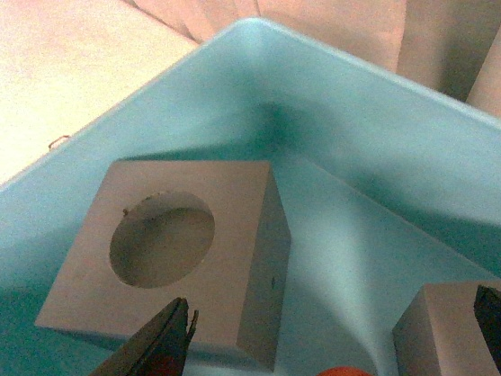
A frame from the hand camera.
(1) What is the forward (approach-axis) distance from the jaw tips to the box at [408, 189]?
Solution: 0.13 meters forward.
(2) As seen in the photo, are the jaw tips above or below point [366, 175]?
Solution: In the photo, the jaw tips are below point [366, 175].
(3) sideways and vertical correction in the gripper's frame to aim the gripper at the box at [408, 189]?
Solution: The alignment correction needed for the box at [408, 189] in the gripper frame is 0.07 meters to the right and 0.03 meters down.
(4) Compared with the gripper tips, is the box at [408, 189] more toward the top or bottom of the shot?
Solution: The box at [408, 189] is closer to the top edge than the gripper tips.
